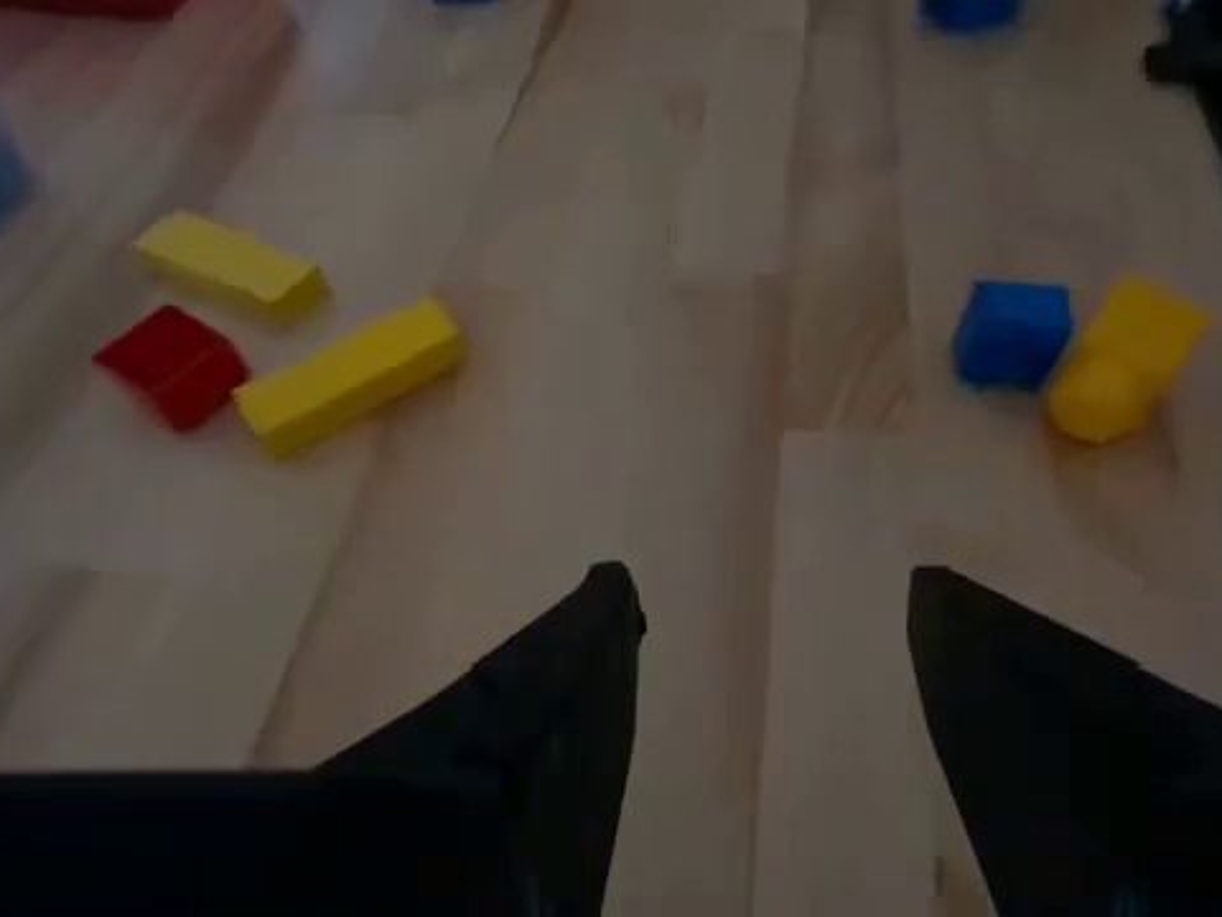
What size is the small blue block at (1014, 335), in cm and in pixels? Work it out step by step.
Real size ≈ 3.7 cm
Edge pixels: (956, 331), (1067, 340)
Apparent size = √((1067 − 956)² + (340 − 331)²) = 111 px
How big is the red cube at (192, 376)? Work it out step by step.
Real size ≈ 3.9 cm
Edge pixels: (133, 326), (224, 404)
Apparent size = √((224 − 133)² + (404 − 326)²) = 120 px
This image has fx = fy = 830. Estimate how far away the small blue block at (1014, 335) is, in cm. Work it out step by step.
Distance = focal length × real size ÷ apparent size = 830 × 3.7 ÷ 111 = 27.7 cm
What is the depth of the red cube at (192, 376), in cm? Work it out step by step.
Distance = focal length × real size ÷ apparent size = 830 × 3.9 ÷ 120 = 27.0 cm
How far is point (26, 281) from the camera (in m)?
0.325
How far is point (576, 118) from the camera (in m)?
0.392
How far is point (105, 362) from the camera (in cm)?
27.1
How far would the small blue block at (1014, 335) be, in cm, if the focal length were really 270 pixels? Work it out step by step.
Distance = focal length × real size ÷ apparent size = 270 × 3.7 ÷ 111 = 9.0 cm
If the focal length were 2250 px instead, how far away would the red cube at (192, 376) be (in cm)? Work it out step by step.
Distance = focal length × real size ÷ apparent size = 2250 × 3.9 ÷ 120 = 73.1 cm
